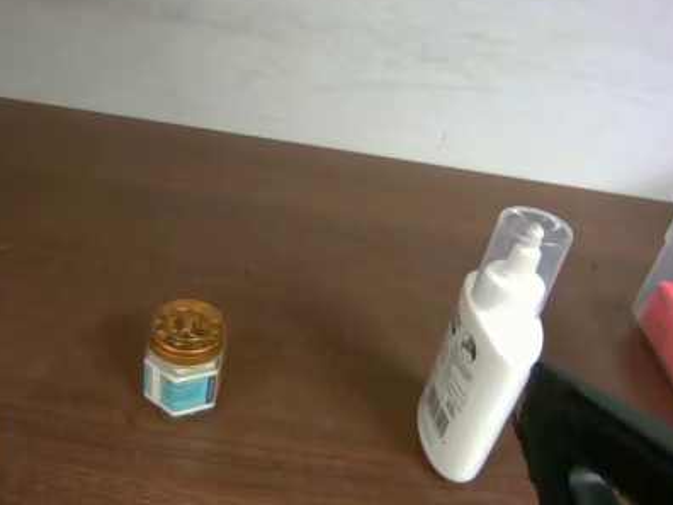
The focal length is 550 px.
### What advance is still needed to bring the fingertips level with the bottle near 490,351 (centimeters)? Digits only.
10.9

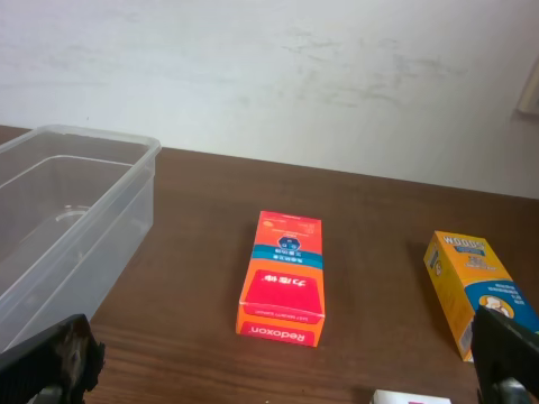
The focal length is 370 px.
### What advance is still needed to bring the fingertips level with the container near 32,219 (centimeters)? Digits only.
26.9

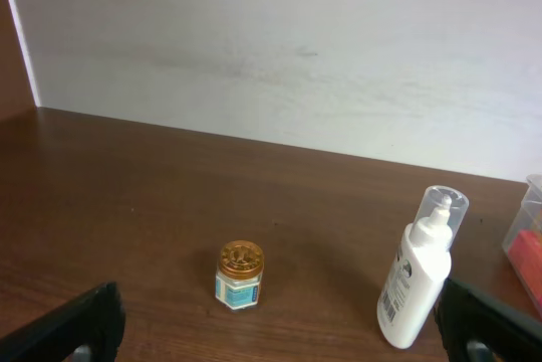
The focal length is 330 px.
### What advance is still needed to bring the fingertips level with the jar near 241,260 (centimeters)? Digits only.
14.8

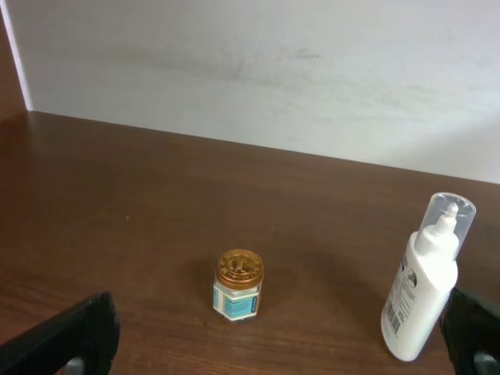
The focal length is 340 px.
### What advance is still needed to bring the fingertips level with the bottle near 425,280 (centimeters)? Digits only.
10.9

